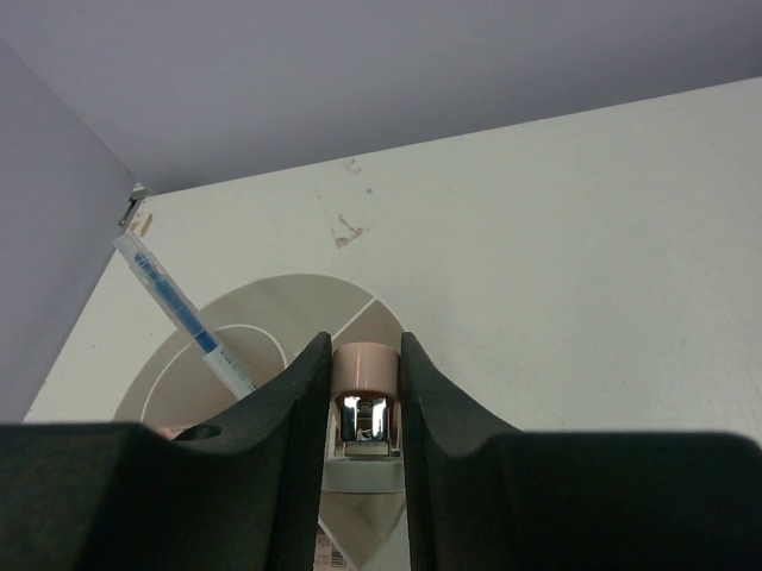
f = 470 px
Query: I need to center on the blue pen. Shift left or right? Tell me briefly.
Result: I'd say left.
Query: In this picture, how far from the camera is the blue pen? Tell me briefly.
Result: The blue pen sits about 16.9 centimeters away.
